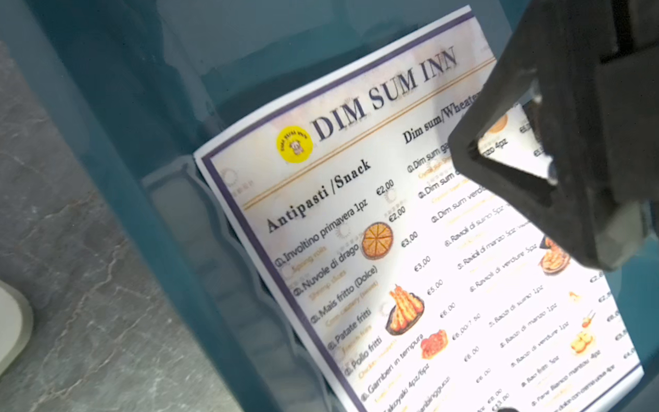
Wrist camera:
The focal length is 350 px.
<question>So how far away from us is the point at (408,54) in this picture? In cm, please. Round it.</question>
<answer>16 cm.</answer>
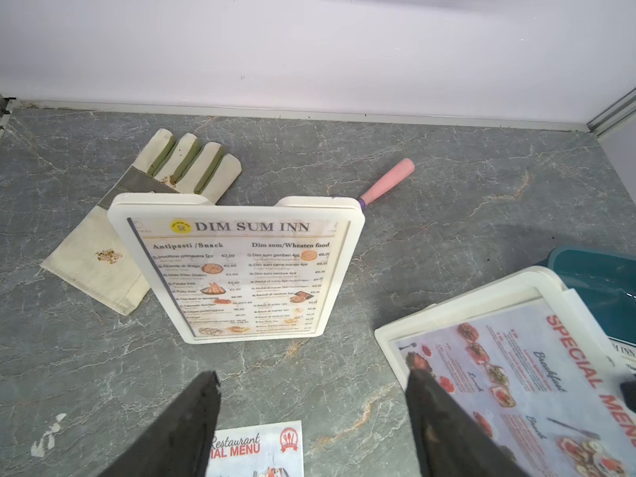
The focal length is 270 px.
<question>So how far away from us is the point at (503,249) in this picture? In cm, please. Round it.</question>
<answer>46 cm.</answer>
